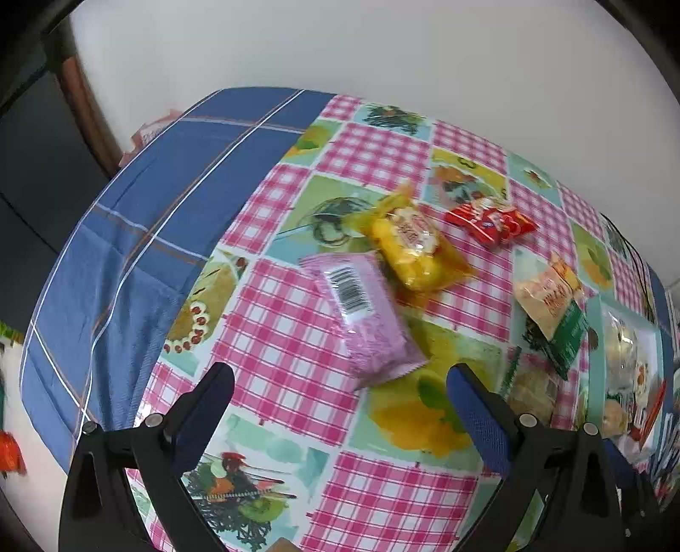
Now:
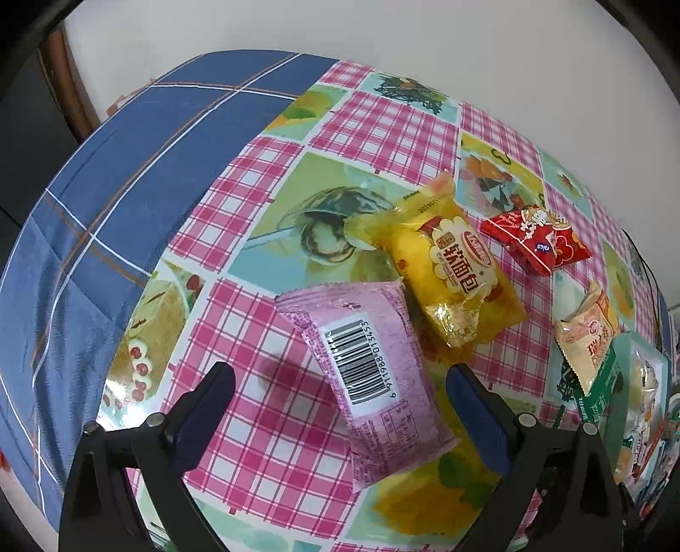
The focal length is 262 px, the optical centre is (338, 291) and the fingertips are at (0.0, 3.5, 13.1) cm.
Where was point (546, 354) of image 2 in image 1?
[508, 309]
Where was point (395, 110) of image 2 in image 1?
[379, 136]
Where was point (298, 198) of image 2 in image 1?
[310, 206]
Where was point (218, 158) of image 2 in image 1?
[250, 180]
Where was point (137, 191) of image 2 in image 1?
[189, 203]
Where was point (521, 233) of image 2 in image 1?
[472, 217]
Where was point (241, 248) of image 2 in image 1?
[273, 239]
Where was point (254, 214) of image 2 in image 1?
[280, 217]
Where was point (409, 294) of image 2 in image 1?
[382, 259]
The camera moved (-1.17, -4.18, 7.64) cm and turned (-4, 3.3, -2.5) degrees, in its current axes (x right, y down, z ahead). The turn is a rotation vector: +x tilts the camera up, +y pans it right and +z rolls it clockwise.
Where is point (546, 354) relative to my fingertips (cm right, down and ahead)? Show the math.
Same point in image 1: (508, 309)
Lens distortion: too large to triangulate
Depth by eye ≈ 15.8 cm
Right of the camera ≈ 16.9 cm
Down from the camera ≈ 5.1 cm
From the fingertips = (right, down, depth) − fingertips = (16.9, 5.1, 15.8) − (0.0, 3.5, 13.1) = (16.9, 1.6, 2.7) cm
Between the fingers? no
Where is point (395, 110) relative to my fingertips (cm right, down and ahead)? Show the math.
Same point in image 1: (379, 136)
Lens distortion: too large to triangulate
Depth by eye ≈ 22.6 cm
Right of the camera ≈ 6.1 cm
Down from the camera ≈ -19.5 cm
From the fingertips = (right, down, depth) − fingertips = (6.1, -19.5, 22.6) − (0.0, 3.5, 13.1) = (6.1, -23.0, 9.5) cm
Between the fingers? no
